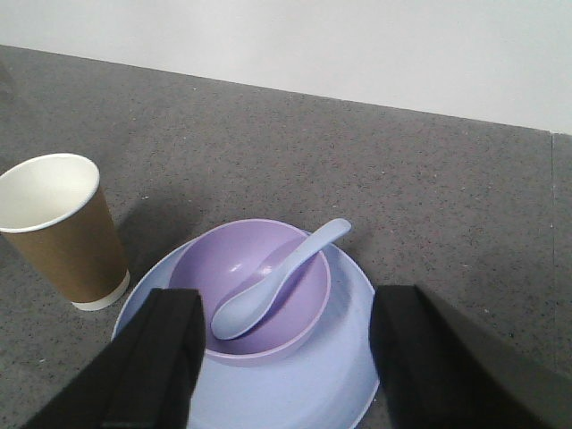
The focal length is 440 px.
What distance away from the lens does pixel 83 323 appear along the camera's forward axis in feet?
1.347

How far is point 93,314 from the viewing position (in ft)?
1.369

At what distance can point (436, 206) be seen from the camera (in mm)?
491

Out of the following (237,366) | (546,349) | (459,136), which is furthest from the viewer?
(459,136)

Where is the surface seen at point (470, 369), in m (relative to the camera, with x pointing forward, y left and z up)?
(0.081, -0.033, -0.030)

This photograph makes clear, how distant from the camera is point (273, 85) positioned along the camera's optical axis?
68.4 cm

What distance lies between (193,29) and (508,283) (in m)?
0.544

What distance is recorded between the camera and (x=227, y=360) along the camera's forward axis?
0.326 meters

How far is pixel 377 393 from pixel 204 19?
0.548 metres

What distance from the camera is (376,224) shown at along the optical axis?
1.563 ft

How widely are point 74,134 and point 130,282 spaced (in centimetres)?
29.5

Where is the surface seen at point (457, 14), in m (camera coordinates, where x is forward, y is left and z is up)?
(0.520, -0.196, 0.217)

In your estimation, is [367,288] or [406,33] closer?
[367,288]

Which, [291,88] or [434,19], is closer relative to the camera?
[434,19]

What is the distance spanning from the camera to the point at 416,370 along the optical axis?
85 millimetres

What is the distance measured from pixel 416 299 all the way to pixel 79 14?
800 millimetres

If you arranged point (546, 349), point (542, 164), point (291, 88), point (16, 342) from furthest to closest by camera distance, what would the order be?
point (291, 88)
point (542, 164)
point (16, 342)
point (546, 349)

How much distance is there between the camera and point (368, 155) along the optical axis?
559mm

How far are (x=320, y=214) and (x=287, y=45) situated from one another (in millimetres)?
275

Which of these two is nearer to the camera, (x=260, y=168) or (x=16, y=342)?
(x=16, y=342)

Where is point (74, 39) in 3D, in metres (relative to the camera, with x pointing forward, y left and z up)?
(0.778, 0.372, 0.281)

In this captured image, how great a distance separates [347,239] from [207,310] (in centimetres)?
16.0

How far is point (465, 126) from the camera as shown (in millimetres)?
590
